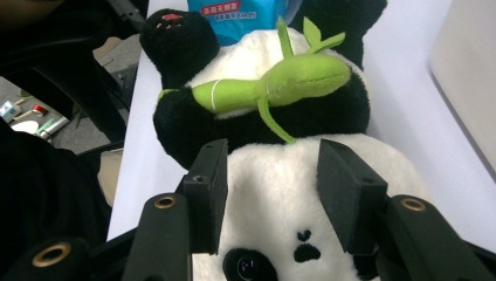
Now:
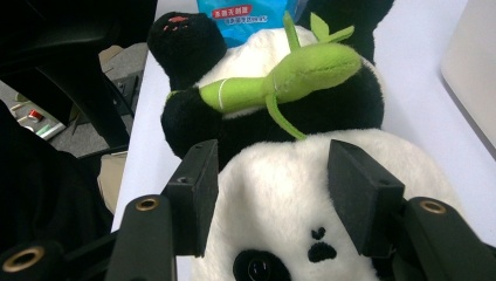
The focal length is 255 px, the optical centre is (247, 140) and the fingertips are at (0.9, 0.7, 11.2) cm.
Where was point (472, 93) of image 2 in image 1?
[458, 90]
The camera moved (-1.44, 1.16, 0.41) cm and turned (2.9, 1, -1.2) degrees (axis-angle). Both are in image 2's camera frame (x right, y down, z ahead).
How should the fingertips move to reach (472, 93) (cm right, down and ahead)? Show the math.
Match in image 1: (458, 90)
Lens distortion: small
Corrected for the turn = (458, 90) rotated by (-2.9, -1, 1.2) degrees = (450, 108)
Disparity in x = 450 - 472 = -22 px
Pixels from centre = 450 - 247 = 203 px
Depth = (focal length · move right - pixels from centre · move ahead) / disparity = (255 · (-1.44) - 203 · 0.41) / (-22) = (-367.2 - 83.23) / (-22) = -450.43 / (-22) = 20.5 cm
Right of the camera = (x - centre x) · depth / focal length = (472 - 247) · 20.5 / 255 = 18.1 cm
Down from the camera = (y - centre y) · depth / focal length = (93 - 140) · 20.5 / 255 = -3.8 cm
From the fingertips = (right, down, depth) - fingertips = (18.1, -3.8, 20.5) - (0.9, 0.7, 11.2) = (17.2, -4.5, 9.3) cm
Between the fingers? no
